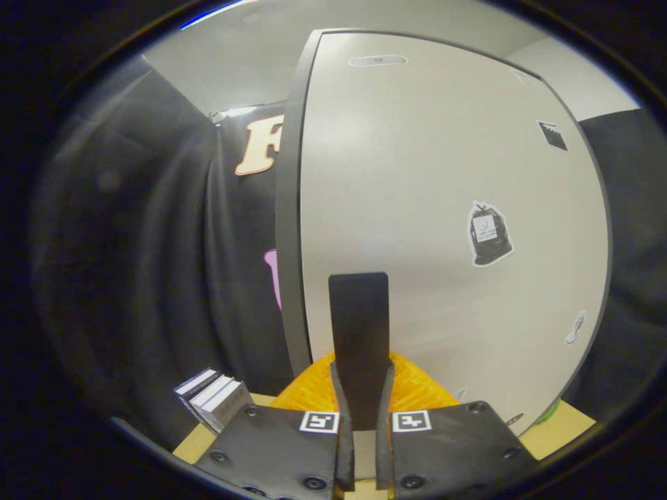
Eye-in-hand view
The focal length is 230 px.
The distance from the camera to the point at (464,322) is 0.130 metres.
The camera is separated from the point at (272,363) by 0.671 metres.
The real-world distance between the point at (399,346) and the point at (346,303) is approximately 0.064 metres.
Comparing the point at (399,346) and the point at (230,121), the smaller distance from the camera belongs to the point at (399,346).
